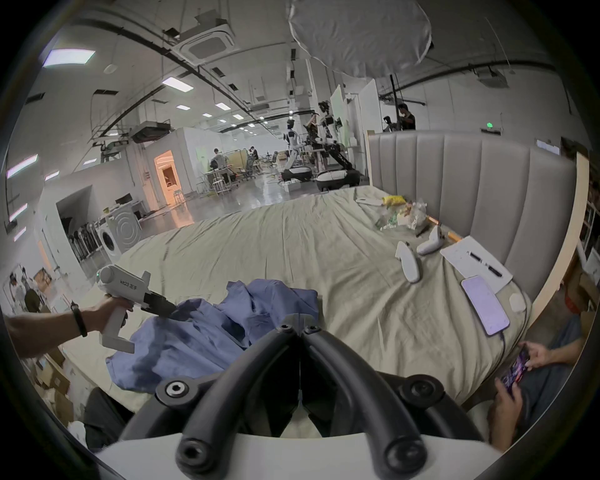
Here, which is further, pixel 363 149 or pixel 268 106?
pixel 268 106

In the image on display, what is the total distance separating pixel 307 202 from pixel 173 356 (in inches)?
37.12

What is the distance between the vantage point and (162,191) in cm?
562.6

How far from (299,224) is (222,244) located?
1.130 feet

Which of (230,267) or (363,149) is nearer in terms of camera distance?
(230,267)

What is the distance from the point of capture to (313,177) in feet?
13.58

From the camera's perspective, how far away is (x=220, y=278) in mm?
508

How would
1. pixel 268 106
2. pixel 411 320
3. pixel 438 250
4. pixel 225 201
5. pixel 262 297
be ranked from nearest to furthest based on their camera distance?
pixel 411 320
pixel 262 297
pixel 438 250
pixel 225 201
pixel 268 106

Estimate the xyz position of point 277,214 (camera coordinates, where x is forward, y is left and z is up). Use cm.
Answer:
(92.2, 11.7, 13.4)

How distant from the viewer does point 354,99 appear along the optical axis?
276.1 centimetres

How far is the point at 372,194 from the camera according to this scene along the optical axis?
3.080 ft

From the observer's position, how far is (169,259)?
684 millimetres

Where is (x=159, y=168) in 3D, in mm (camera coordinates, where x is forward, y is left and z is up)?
(5430, 5801, 2959)

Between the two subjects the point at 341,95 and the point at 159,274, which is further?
the point at 341,95

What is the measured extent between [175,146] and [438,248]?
8087mm

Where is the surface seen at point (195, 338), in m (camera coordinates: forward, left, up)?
(0.284, 0.213, -0.200)

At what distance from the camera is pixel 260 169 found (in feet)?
20.58

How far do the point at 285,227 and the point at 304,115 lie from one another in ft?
23.55

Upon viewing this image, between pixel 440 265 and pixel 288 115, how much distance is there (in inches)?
300.26

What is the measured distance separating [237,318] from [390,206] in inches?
29.50

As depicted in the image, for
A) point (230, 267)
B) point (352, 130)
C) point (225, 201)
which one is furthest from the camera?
point (225, 201)

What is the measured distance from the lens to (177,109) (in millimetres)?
4808

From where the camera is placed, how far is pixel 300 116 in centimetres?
598.2
